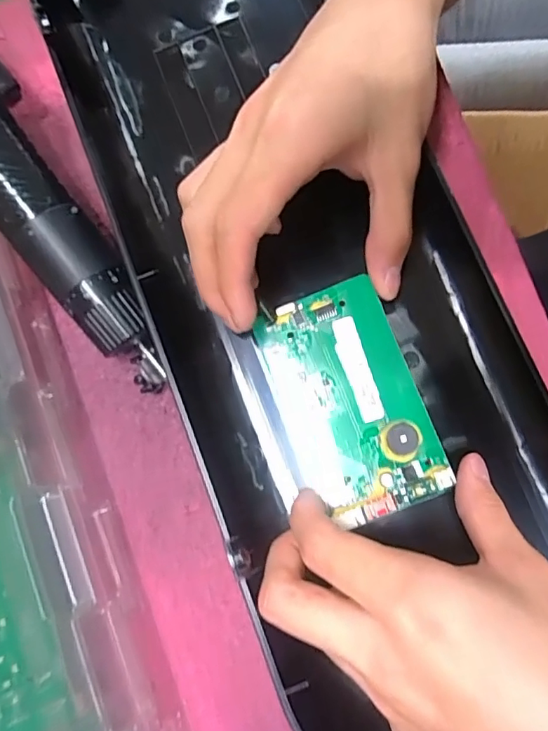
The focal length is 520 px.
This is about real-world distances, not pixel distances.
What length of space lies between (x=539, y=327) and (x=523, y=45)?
51.3 centimetres

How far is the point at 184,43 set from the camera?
297 millimetres

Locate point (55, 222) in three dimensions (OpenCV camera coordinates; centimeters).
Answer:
(-9.1, -6.0, 24.7)

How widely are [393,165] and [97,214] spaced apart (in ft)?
0.514

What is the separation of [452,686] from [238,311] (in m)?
0.163

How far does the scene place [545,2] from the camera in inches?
24.38

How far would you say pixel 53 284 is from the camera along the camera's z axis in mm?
249

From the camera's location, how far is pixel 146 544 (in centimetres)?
25.0

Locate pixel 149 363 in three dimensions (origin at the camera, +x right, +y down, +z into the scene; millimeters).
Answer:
(-57, 1, 264)

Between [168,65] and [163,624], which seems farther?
[168,65]

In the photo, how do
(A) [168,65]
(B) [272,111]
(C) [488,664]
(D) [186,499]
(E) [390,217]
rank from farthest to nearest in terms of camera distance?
1. (A) [168,65]
2. (D) [186,499]
3. (E) [390,217]
4. (B) [272,111]
5. (C) [488,664]

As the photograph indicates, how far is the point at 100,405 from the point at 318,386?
0.110m

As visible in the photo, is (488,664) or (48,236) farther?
(48,236)

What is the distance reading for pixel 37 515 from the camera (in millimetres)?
225

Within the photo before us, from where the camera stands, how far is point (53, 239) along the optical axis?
0.806 ft

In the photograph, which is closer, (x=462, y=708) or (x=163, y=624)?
(x=462, y=708)

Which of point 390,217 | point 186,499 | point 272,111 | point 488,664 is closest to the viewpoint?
point 488,664

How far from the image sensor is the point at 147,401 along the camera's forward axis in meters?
0.265

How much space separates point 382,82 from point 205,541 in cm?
20.9

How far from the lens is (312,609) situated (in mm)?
174

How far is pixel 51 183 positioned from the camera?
25.1 centimetres

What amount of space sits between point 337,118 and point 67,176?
0.542 feet

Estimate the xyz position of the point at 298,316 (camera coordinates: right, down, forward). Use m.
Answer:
(0.014, -0.022, 0.247)
